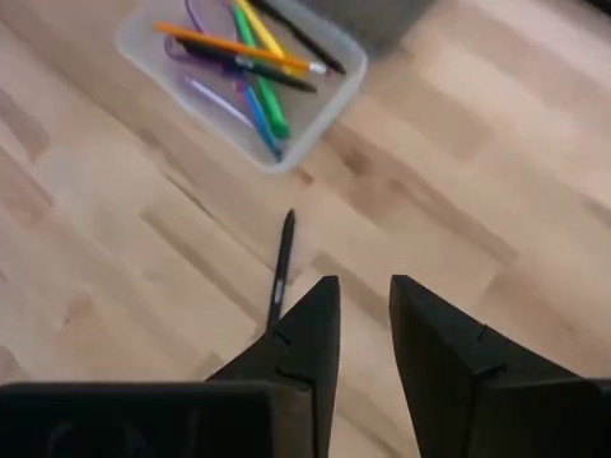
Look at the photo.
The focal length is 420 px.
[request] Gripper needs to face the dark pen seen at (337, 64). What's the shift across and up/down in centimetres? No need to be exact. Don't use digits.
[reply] left: one centimetre, up: six centimetres
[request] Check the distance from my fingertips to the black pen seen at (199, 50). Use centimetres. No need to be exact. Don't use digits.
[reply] thirty-seven centimetres
